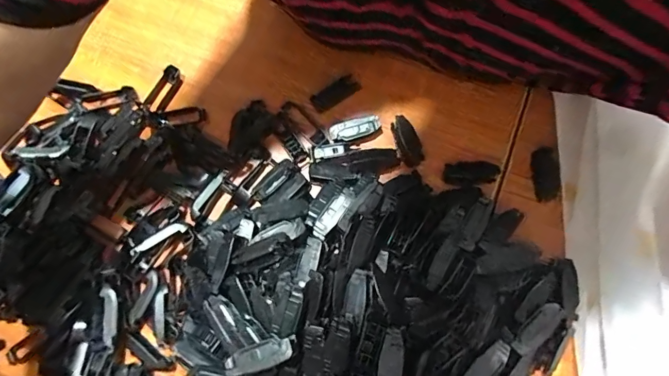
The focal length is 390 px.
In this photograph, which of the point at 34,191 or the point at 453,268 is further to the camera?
the point at 34,191

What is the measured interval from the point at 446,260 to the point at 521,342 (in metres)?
0.085

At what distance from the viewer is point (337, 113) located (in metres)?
0.391

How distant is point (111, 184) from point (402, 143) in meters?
0.282

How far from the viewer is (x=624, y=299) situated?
1.047ft

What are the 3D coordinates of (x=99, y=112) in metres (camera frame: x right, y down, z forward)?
(-0.231, -0.074, 0.389)

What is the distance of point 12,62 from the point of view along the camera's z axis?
0.764 ft

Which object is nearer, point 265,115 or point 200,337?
point 200,337

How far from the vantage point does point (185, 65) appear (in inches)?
17.60

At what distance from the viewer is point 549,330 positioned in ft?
1.022

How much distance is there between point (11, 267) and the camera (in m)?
0.346

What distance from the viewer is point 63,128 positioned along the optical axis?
38.6 cm

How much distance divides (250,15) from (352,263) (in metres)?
0.285

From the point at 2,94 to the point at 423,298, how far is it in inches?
12.30

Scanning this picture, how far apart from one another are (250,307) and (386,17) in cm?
24.7

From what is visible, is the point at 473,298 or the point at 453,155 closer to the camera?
the point at 473,298

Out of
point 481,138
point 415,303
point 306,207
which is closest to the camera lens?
point 415,303

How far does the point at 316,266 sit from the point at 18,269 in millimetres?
267

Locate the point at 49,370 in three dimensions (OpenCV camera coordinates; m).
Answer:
(-0.244, 0.157, 0.338)

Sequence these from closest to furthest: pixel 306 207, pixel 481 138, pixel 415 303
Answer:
pixel 415 303 → pixel 306 207 → pixel 481 138

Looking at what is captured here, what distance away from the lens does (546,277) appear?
0.323 m

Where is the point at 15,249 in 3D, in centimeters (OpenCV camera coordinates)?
(-28.2, 5.4, 34.9)

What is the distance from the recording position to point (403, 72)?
1.332 ft
